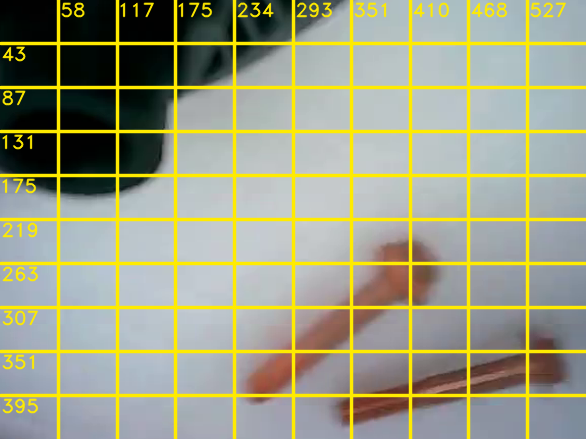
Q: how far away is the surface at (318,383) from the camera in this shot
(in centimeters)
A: I'd estimate 20.3cm.
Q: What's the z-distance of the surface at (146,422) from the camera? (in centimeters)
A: Approximately 20.4cm.
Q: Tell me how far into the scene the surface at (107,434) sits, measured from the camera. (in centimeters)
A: Somewhere near 20.3cm.
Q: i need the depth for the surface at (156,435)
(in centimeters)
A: Approximately 20.3cm.
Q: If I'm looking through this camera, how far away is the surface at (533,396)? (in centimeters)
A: It's 19.7cm away.
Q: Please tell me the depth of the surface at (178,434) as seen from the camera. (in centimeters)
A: Approximately 20.2cm.
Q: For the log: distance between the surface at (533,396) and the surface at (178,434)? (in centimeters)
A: I'd say 15.6cm.
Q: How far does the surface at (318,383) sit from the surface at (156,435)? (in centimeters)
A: Approximately 7.5cm.
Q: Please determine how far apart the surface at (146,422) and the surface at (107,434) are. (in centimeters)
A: The distance is about 1.7cm.
